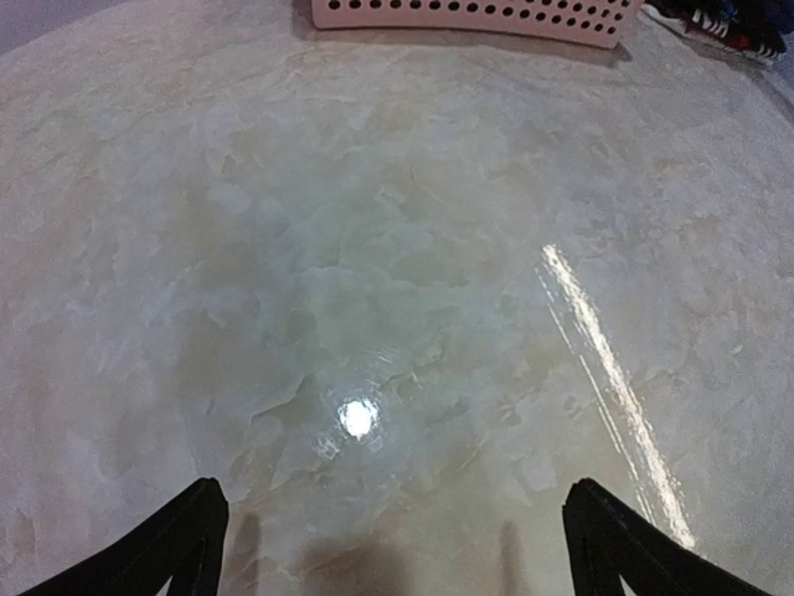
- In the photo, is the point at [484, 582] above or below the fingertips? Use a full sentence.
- The point at [484, 582] appears below the fingertips in the photo.
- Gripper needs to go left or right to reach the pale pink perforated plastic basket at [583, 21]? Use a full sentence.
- Relative to my fingers, the pale pink perforated plastic basket is on my right.
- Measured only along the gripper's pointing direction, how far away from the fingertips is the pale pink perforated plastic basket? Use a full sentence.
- Along the tool axis, the pale pink perforated plastic basket sits beyond the tool tip by 11.5 inches.
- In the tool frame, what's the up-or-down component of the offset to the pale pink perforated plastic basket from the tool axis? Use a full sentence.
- To line the gripper up with the pale pink perforated plastic basket in its own frame, it must move 6.9 inches up.
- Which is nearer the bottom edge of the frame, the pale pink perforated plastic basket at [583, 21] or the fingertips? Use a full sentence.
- The fingertips are nearer the bottom of the frame than the pale pink perforated plastic basket at [583, 21].
